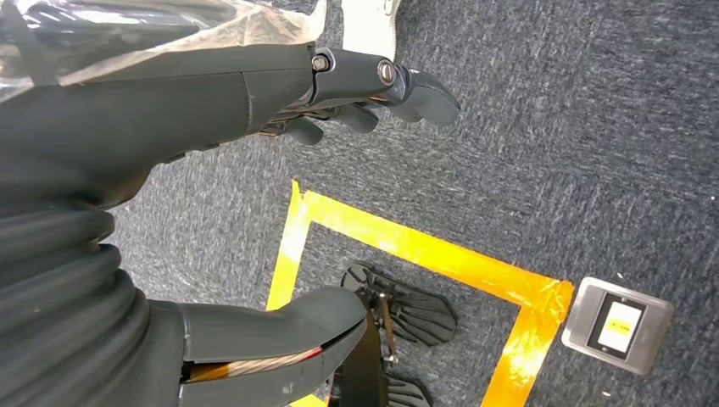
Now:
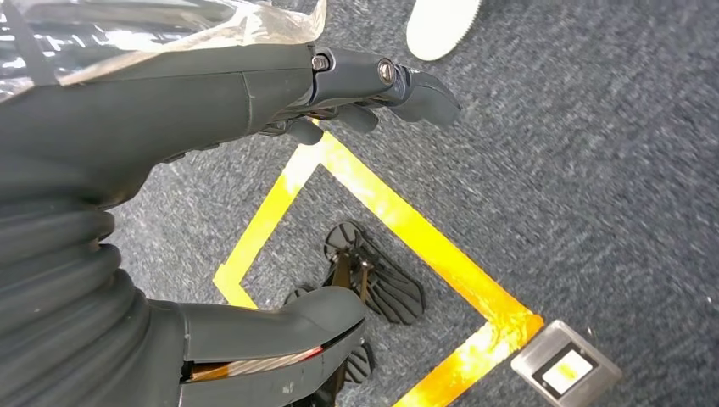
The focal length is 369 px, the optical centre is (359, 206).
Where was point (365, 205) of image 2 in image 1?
[365, 242]
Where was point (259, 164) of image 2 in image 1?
[259, 245]
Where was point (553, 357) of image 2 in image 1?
[598, 317]
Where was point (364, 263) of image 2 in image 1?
[381, 295]
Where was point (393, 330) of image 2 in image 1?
[436, 354]
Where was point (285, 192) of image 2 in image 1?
[289, 260]
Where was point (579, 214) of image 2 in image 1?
[557, 169]
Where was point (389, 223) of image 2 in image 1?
[392, 250]
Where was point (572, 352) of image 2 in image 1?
[614, 303]
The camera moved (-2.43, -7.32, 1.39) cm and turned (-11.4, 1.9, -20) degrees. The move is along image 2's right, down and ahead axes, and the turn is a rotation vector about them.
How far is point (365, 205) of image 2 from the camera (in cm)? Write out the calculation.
In image 1: (365, 242)
Lens distortion: small
Without the rotation = (365, 242) rotated by (11.4, -1.9, 20) degrees = (353, 168)
Shift in y = 168 - 205 = -37 px
Pixels from centre = 168 - 206 = -38 px
Depth = (focal length · move down - pixels from centre · move ahead) / shift = (369 · (-7.32) - (-38) · 1.39) / (-37) = (-2701.08 - (-52.82)) / (-37) = -2648.26 / (-37) = 71.6 cm
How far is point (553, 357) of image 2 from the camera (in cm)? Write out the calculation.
In image 1: (598, 317)
Lens distortion: small
Without the rotation = (598, 317) rotated by (11.4, -1.9, 20) degrees = (532, 307)
Shift in y = 307 - 357 = -50 px
Pixels from centre = 307 - 206 = 101 px
Depth = (focal length · move down - pixels from centre · move ahead) / shift = (369 · (-7.32) - 101 · 1.39) / (-50) = (-2701.08 - 140.39) / (-50) = -2841.47 / (-50) = 56.8 cm
